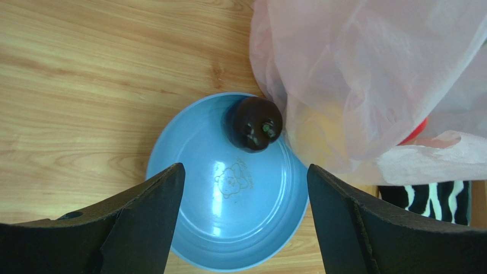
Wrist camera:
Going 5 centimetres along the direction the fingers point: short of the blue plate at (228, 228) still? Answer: no
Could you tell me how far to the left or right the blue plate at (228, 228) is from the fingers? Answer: 2.1 centimetres to the left.
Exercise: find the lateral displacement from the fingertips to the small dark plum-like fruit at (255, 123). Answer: My estimate is 0.9 centimetres to the right.
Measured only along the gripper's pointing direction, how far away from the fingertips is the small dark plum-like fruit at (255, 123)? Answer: 9.4 centimetres or so.
